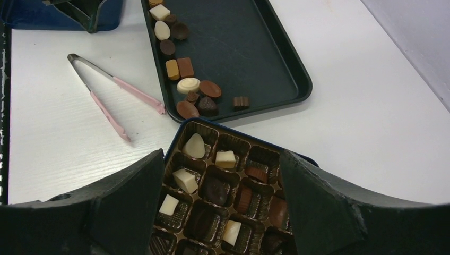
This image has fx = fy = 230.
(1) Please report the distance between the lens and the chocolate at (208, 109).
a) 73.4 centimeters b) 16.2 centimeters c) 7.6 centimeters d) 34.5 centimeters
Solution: d
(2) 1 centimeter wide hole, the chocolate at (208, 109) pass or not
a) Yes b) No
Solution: b
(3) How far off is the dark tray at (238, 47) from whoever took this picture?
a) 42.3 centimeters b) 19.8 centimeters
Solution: a
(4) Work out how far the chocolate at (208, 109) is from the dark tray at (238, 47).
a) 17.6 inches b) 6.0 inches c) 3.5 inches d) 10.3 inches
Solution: b
